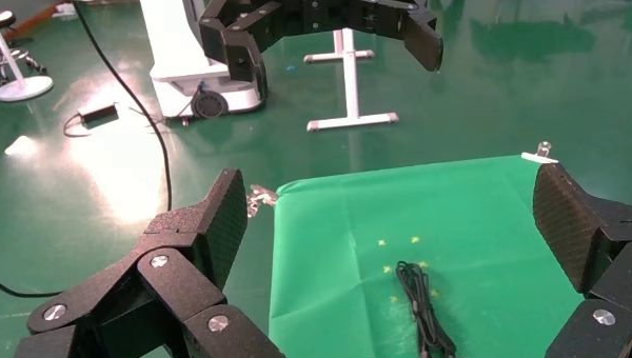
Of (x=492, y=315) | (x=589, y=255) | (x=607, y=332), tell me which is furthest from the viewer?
(x=492, y=315)

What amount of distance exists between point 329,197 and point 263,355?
0.80 metres

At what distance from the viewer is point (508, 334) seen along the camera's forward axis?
61.6cm

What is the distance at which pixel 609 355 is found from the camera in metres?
0.07

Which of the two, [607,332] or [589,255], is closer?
[607,332]

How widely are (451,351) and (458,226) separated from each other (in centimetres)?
25.0

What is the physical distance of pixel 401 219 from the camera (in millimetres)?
814

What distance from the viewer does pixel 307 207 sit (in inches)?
33.90

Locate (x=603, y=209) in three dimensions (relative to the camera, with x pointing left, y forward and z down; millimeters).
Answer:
(-73, 111, 8)

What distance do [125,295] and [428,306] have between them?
0.60 meters

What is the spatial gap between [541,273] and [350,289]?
299 mm

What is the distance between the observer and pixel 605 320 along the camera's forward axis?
3.03 inches

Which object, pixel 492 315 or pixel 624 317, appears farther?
pixel 492 315

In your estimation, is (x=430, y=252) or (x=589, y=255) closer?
(x=589, y=255)

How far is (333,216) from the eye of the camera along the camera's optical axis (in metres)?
0.84

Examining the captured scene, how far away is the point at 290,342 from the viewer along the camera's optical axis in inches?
25.25

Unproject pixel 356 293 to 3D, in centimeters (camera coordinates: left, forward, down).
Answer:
(-6.2, 69.4, 17.0)

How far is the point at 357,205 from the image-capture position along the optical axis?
85.6cm

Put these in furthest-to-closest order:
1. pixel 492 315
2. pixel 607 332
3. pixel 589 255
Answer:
pixel 492 315, pixel 589 255, pixel 607 332

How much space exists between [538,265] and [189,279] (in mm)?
721

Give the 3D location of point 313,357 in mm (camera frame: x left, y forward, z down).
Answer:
(2, 618, 234)

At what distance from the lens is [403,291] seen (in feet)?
2.26

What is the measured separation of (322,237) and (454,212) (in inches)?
9.57
